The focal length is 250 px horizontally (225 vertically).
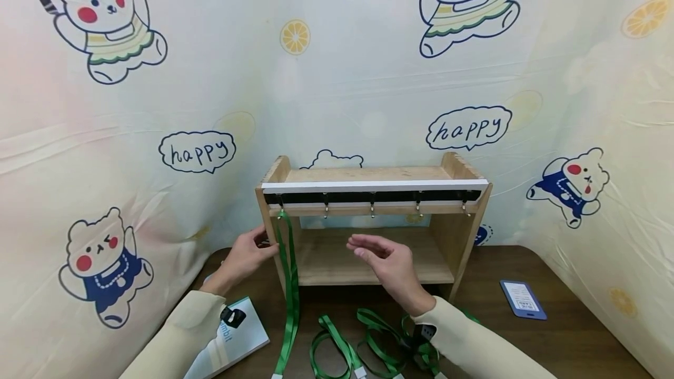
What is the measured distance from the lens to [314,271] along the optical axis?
57.7cm

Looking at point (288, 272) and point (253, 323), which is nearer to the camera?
point (288, 272)

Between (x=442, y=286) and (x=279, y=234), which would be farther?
(x=442, y=286)

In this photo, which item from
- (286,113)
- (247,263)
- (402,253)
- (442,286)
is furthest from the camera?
(442,286)

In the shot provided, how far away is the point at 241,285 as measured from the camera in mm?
678

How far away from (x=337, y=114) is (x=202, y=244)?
59.3cm

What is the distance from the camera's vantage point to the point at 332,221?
0.74 meters

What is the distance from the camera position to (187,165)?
570mm

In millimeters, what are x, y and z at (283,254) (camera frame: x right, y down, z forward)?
(-121, 142, 480)

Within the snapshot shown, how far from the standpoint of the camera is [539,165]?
2.052ft

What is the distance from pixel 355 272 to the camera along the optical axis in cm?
56.9

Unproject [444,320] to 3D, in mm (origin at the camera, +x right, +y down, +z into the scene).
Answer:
(138, 204, 346)

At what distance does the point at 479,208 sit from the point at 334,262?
0.35 m

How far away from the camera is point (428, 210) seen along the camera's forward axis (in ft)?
1.45

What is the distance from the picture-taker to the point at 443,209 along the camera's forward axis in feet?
1.46

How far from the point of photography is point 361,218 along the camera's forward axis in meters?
0.74

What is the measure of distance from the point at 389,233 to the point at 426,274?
182 mm

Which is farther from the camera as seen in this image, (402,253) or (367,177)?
(367,177)

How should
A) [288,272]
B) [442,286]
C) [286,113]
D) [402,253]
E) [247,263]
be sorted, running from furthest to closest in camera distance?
[442,286] > [286,113] > [288,272] > [247,263] > [402,253]

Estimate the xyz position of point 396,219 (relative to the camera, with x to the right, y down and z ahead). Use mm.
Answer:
(148, 100, 729)

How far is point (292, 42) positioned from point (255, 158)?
30.1 cm

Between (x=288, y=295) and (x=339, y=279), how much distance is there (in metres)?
0.11

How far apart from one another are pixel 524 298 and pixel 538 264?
0.630 ft
